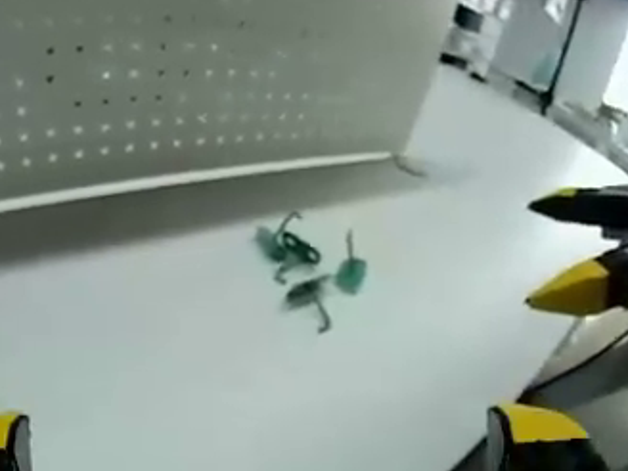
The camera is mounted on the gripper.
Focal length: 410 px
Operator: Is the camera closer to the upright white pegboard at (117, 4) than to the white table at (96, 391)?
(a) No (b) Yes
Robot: a
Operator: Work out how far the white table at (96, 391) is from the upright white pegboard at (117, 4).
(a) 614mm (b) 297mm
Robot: b
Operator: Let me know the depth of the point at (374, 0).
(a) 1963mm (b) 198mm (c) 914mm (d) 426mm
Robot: d
